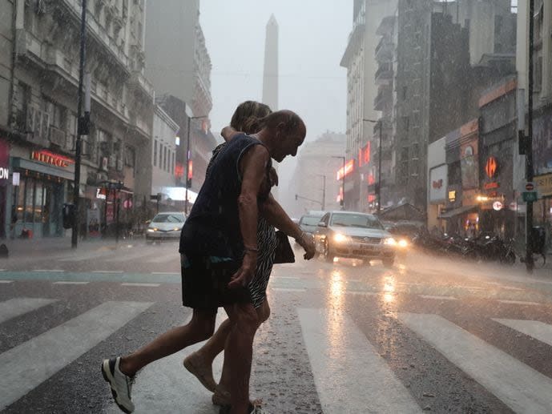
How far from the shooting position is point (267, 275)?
3.41 meters

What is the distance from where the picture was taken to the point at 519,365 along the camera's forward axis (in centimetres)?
462

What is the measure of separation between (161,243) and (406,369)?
75.9ft

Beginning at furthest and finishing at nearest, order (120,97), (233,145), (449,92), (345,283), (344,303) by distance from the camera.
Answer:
(449,92)
(120,97)
(345,283)
(344,303)
(233,145)

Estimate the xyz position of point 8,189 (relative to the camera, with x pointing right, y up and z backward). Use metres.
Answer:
(-10.40, 0.68, -24.54)

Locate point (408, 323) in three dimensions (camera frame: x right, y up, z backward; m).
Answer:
(1.36, -1.20, -6.48)

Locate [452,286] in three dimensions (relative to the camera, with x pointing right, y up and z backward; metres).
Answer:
(3.04, -1.37, -10.80)

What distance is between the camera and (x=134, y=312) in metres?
6.71

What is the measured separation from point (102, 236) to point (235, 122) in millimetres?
26283

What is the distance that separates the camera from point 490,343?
5.44 meters

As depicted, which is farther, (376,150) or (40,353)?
(376,150)

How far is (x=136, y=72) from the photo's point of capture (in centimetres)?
4300

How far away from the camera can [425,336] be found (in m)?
5.70

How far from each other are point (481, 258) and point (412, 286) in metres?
12.1

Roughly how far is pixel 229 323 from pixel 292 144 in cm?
113

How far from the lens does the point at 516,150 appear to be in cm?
2902

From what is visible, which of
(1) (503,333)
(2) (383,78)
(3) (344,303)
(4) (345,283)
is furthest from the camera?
(2) (383,78)

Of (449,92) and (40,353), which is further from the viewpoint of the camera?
(449,92)

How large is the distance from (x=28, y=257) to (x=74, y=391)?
12911mm

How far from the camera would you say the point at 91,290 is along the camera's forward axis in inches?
340

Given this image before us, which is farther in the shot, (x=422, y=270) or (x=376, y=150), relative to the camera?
(x=376, y=150)

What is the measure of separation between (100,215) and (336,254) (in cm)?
2356

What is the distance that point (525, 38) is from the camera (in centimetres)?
2989
